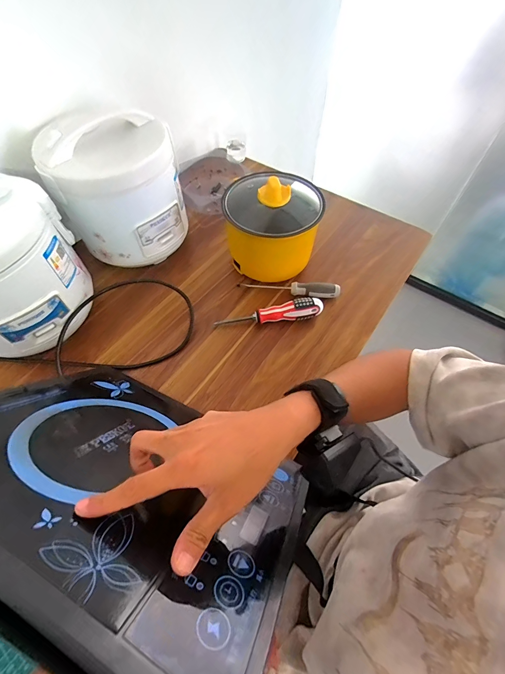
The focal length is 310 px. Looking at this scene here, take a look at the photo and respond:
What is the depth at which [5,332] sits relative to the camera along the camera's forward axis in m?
0.42

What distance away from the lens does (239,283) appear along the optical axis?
1.901ft

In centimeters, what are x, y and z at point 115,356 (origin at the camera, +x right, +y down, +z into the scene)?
(-22.8, 3.2, 50.8)

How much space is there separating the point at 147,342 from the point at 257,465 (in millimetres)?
345

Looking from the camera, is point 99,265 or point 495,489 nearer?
point 495,489

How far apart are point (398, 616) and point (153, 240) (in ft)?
1.95

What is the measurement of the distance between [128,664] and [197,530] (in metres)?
0.08

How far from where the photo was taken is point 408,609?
0.27 metres

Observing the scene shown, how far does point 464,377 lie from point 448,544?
149mm

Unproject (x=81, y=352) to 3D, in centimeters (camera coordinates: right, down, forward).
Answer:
(-28.2, 2.5, 50.2)

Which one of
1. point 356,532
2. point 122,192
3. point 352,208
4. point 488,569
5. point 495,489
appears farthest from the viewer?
point 352,208

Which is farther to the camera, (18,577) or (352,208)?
(352,208)

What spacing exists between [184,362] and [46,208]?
0.29 meters

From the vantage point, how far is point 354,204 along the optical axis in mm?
719

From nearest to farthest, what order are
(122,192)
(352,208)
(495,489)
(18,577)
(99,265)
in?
(18,577)
(495,489)
(122,192)
(99,265)
(352,208)

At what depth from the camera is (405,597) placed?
0.909ft

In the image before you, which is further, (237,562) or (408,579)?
(408,579)

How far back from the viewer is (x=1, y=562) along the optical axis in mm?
193

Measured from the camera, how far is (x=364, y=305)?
58.2 centimetres

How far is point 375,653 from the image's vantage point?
0.25 meters

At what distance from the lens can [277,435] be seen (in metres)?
0.25

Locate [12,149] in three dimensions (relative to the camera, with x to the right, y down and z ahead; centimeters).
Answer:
(-39.6, -30.9, 50.4)

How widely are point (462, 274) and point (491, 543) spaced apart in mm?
1510
